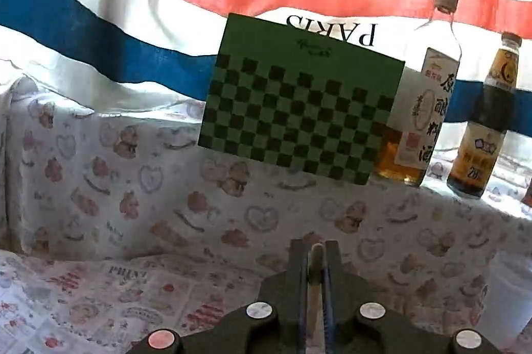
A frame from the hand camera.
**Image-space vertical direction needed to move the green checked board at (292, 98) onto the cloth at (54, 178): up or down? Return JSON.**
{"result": "down"}

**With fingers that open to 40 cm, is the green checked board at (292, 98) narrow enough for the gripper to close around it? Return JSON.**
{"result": true}

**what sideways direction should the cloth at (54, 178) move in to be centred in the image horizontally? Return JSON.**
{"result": "right"}

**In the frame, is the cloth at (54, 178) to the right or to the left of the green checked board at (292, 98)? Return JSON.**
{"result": "left"}

